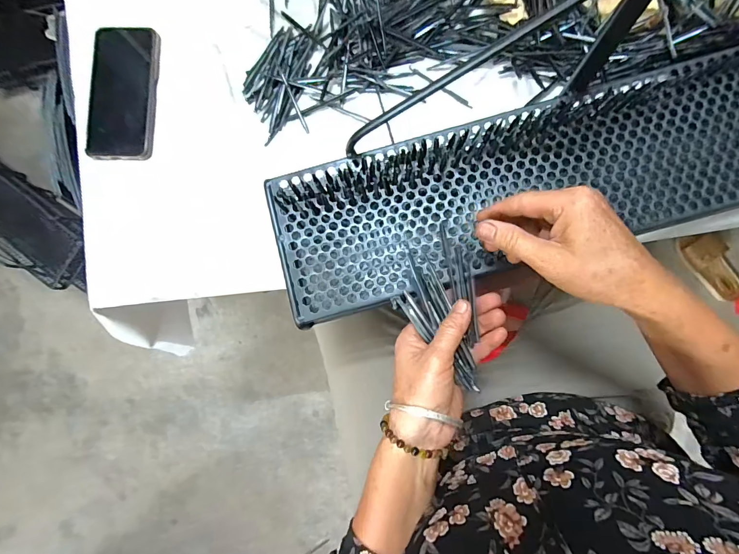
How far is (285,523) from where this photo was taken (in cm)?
103.8

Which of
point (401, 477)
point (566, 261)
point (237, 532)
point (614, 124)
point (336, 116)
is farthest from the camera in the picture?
point (237, 532)

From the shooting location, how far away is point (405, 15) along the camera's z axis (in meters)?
0.427

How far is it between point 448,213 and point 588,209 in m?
0.125

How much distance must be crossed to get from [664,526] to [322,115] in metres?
0.469

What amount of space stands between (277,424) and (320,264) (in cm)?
85.7

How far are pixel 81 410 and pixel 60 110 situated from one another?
102.7 cm

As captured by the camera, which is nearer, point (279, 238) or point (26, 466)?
point (279, 238)

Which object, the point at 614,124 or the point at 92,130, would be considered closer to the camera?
the point at 614,124

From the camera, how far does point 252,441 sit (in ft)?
3.492

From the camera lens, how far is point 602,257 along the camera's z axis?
23.7cm

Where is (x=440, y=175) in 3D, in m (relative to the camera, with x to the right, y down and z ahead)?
(0.067, -0.095, 0.343)

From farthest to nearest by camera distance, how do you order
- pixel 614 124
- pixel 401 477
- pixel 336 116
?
pixel 336 116 → pixel 614 124 → pixel 401 477

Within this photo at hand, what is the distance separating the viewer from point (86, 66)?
478mm

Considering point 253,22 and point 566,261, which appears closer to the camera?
point 566,261

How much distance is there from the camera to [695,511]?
0.623 ft

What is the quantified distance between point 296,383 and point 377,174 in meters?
0.855

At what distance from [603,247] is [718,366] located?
109 mm

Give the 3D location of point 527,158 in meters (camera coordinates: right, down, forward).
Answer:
(0.147, -0.110, 0.336)

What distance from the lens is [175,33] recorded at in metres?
0.478

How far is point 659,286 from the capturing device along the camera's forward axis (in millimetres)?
228

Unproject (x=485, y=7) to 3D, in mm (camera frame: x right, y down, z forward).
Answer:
(138, -318, 428)

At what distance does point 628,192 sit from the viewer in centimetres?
32.4
